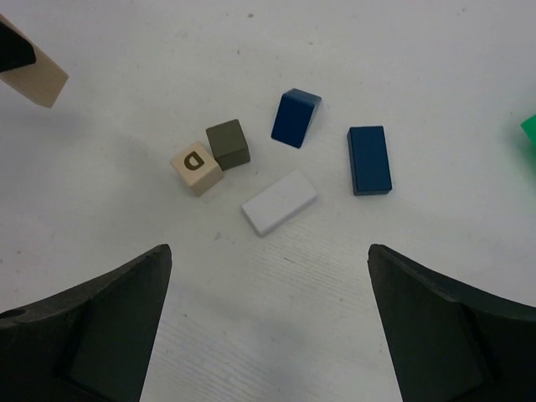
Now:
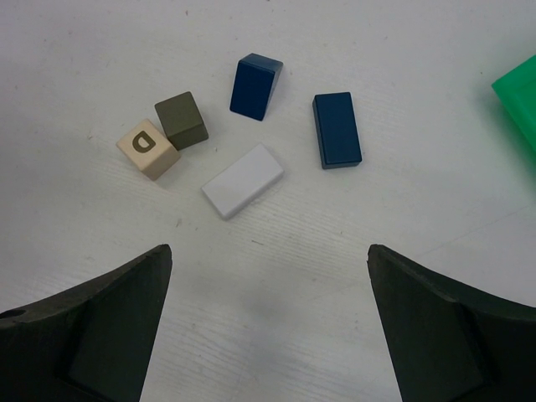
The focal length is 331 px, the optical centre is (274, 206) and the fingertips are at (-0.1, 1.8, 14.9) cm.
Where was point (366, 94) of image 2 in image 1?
[398, 128]
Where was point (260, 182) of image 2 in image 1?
[295, 204]
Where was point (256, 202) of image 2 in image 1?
[290, 222]
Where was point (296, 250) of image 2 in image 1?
[324, 270]
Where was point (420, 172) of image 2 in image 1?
[448, 204]
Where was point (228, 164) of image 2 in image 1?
[266, 186]
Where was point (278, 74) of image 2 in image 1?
[317, 107]
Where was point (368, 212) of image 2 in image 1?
[396, 238]
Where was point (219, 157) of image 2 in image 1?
[259, 178]
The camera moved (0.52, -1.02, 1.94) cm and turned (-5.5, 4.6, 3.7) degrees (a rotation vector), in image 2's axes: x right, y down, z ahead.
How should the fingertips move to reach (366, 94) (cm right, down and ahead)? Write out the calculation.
Match in image 1: (398, 128)
Lens distortion: small
With the camera's turn undone = (398, 128) rotated by (5.5, -4.6, -3.7) degrees = (365, 89)
Disparity in y = 89 − 94 = -5 px, too small to triangulate
Depth ≈ 27.9 cm
Right of the camera = (x − centre x) × depth ÷ focal length = (366 − 274) × 27.9 ÷ 331 = 7.8 cm
Down from the camera = (y − centre y) × depth ÷ focal length = (94 − 206) × 27.9 ÷ 331 = -9.4 cm
From the fingertips = (right, down, depth) − fingertips = (7.8, -9.4, 27.9) − (-0.1, 1.8, 14.9) = (7.9, -11.2, 13.0) cm
Is that point where the fingertips would close? no
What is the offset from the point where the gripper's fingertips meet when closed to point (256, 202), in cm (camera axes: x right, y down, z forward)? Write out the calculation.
Match in image 1: (290, 222)
Lens distortion: small
With the camera's turn undone = (290, 222) rotated by (5.5, -4.6, -3.7) degrees = (263, 190)
Disparity in y = 190 − 202 = -12 px
Pixels from centre = 190 − 206 = -16 px
Depth = (focal length × move down − pixels from centre × move ahead) ÷ disparity = (331 × (-1.02) − (-16) × 1.94) ÷ (-12) = (-337.62 − (-31.04)) ÷ (-12) = -306.58 ÷ (-12) = 25.5 cm
Right of the camera = (x − centre x) × depth ÷ focal length = (256 − 274) × 25.5 ÷ 331 = -1.4 cm
Down from the camera = (y − centre y) × depth ÷ focal length = (202 − 206) × 25.5 ÷ 331 = -0.3 cm
From the fingertips = (right, down, depth) − fingertips = (-1.4, -0.3, 25.5) − (-0.1, 1.8, 14.9) = (-1.3, -2.1, 10.6) cm
Is that point where the fingertips would close? no
